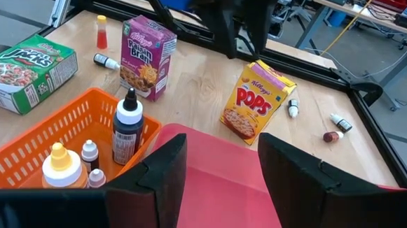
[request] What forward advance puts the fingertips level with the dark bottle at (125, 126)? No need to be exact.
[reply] 13cm
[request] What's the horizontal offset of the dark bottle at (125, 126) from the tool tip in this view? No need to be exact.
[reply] 9cm to the left
